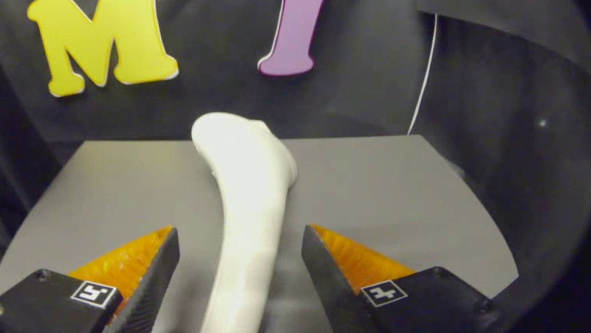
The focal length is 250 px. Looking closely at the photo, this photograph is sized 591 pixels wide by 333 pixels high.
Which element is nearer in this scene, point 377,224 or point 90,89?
point 377,224

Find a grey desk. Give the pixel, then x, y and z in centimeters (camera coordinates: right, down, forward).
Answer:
(400, 192), at (10.7, 3.3, 23.6)

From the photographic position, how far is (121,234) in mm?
172

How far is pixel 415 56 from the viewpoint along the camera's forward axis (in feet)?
1.918

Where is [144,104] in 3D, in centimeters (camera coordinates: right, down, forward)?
(-36.9, -16.8, 51.4)

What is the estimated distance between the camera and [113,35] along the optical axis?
14.00 inches

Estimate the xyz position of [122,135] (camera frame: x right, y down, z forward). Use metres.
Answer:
(-0.463, -0.082, 0.552)

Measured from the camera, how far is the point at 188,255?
173 millimetres

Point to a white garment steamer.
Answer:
(245,215)

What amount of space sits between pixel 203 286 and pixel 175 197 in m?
0.108

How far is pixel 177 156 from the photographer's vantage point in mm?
277

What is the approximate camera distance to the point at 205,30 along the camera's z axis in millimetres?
441

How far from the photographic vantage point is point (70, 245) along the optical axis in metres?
0.143

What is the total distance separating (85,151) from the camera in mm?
254

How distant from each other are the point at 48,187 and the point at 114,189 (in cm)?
10.6

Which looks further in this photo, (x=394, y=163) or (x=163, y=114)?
(x=163, y=114)

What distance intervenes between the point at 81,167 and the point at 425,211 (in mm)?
395

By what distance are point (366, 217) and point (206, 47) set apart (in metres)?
0.509

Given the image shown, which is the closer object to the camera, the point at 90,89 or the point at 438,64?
the point at 90,89
